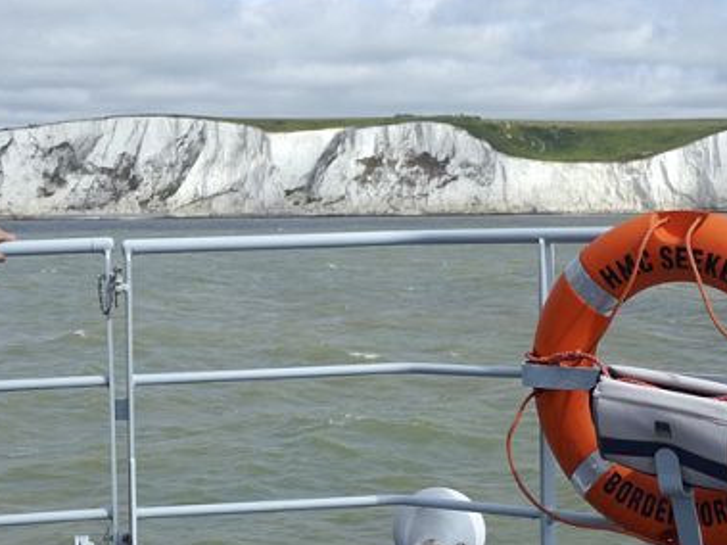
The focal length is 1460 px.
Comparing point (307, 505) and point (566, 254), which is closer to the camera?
point (307, 505)

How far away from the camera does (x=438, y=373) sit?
3305 millimetres

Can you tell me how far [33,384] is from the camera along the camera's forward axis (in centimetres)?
309

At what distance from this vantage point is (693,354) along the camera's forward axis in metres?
18.9

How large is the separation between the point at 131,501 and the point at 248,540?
5.03 metres

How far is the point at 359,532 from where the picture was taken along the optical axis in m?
8.14

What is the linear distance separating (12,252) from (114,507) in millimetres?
617

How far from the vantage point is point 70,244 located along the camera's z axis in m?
3.01

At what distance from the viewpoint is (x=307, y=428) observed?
39.3ft

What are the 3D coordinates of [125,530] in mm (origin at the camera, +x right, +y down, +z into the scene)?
(-536, 583, 3242)

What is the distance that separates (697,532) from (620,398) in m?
0.32

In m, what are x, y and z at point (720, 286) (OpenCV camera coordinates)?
(0.69, 0.03, 2.91)

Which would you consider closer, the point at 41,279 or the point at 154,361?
the point at 154,361

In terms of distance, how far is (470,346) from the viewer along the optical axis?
18.9 meters

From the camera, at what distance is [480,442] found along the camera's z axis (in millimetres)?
11673

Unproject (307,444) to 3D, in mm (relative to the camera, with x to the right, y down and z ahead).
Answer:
(-437, 1352, 11446)

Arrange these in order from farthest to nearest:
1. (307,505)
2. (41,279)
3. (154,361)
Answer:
(41,279) > (154,361) > (307,505)

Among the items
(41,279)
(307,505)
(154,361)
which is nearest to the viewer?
(307,505)

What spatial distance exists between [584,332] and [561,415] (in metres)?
0.18

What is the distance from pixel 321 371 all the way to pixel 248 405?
984cm

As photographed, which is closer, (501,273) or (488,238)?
(488,238)

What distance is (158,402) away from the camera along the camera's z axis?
42.6 ft

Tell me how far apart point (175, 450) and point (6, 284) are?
66.7 ft
